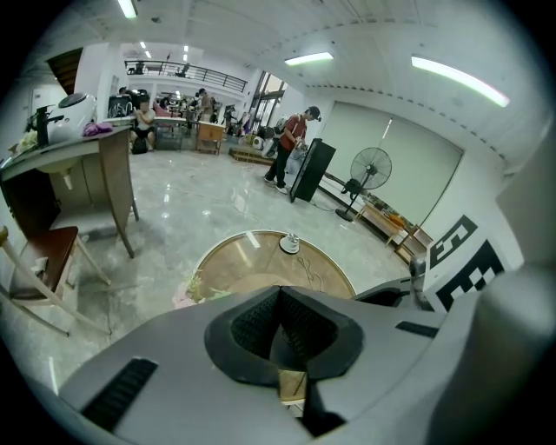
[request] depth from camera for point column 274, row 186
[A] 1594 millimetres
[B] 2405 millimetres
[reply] B
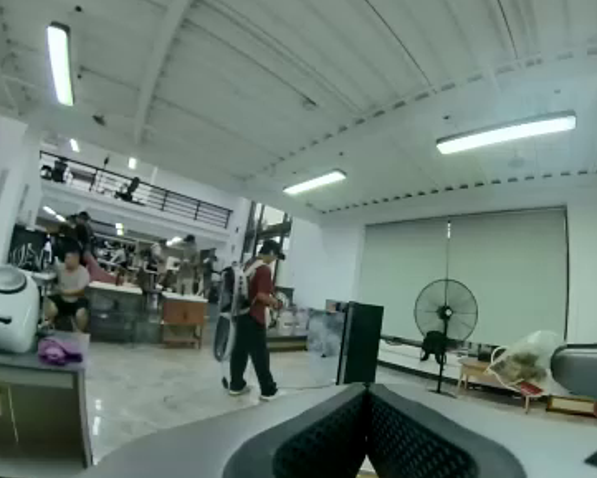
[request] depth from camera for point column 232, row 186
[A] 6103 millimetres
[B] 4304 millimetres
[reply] B
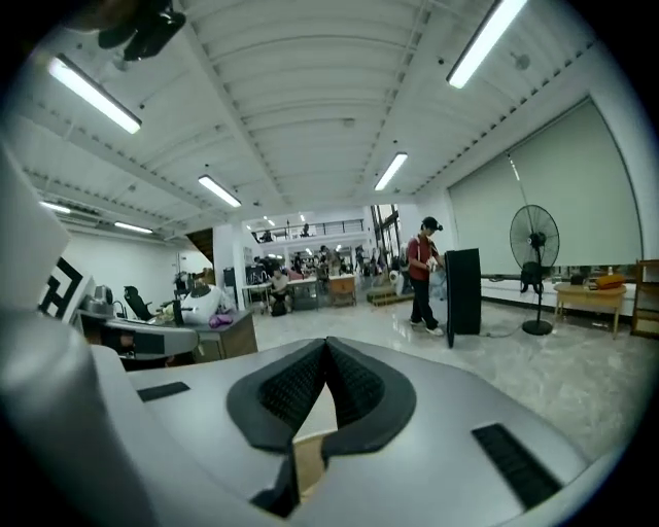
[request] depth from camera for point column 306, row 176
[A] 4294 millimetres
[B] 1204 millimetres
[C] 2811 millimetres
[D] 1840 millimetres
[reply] C
